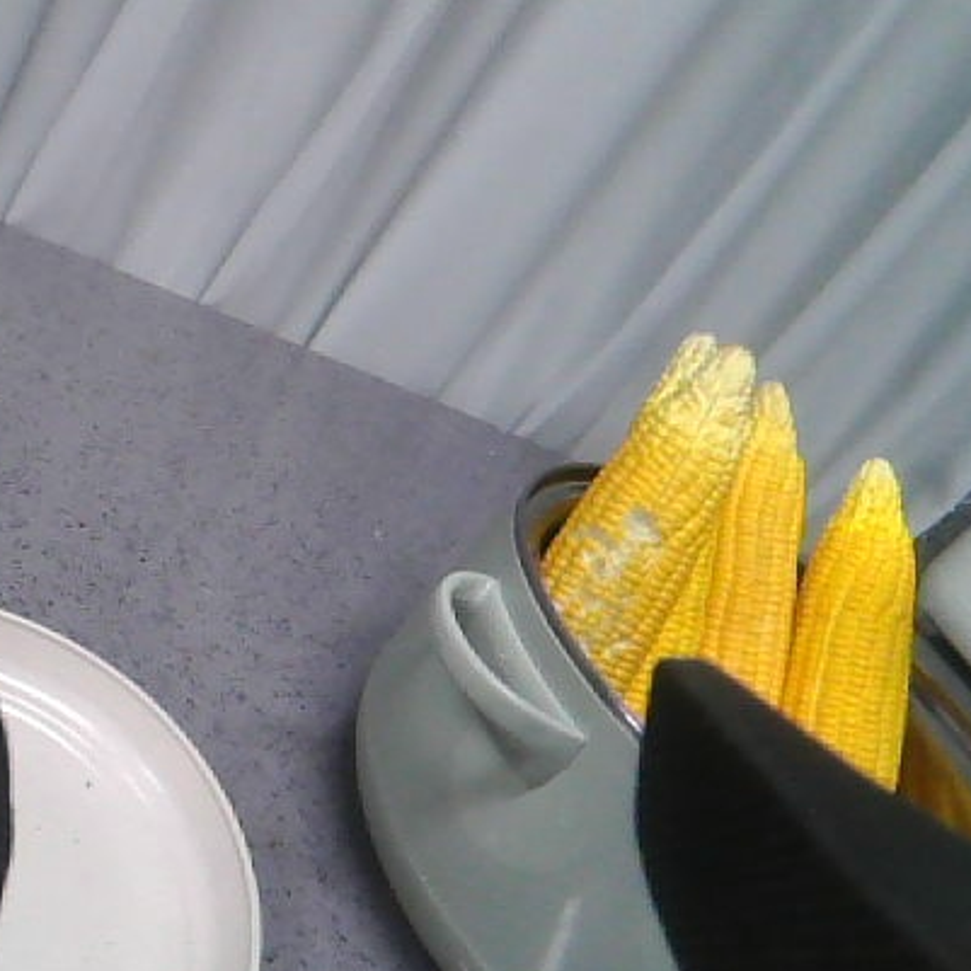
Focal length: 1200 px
<question>How big is the gap between the gripper tips and the corn seen at [848, 667] in millimeters? Just the number.</question>
<answer>429</answer>
